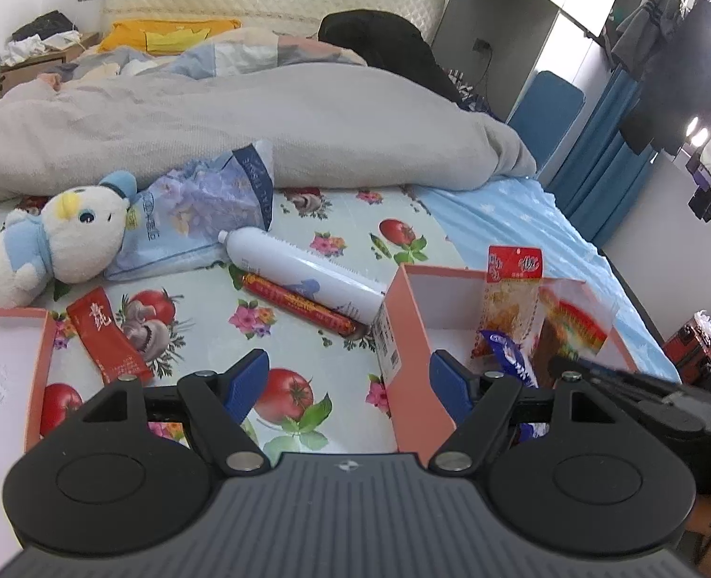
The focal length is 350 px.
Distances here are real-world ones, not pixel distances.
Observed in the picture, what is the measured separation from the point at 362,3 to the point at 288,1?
385 mm

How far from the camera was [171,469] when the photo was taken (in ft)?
0.176

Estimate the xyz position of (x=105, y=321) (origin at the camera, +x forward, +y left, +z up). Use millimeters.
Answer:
(329, 286, -41)

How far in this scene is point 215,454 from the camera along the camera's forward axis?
0.062m

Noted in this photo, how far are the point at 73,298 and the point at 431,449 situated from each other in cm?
44.6

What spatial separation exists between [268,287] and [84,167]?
0.367 meters

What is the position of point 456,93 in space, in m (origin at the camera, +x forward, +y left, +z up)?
(1.096, -0.367, 0.701)

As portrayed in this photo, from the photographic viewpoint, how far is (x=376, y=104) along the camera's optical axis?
0.737m

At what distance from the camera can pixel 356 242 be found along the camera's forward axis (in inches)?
22.06

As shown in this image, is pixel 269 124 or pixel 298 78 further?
pixel 298 78

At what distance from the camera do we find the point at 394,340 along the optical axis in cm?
38.2

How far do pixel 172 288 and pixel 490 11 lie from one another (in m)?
2.249

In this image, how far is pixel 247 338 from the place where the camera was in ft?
1.302

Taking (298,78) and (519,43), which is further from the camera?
(519,43)

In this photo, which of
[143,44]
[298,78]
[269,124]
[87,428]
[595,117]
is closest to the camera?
[87,428]

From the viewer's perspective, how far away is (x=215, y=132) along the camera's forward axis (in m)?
0.522

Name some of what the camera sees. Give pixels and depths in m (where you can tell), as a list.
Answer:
- held packet [573, 327]
- red sausage stick [299, 308]: 0.432 m
- grey duvet [257, 119]: 0.587 m
- red sachet [108, 341]: 0.319 m
- white bottle [304, 275]: 0.427 m
- blue tissue pack [200, 213]: 0.431 m

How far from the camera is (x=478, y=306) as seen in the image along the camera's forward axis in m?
0.463
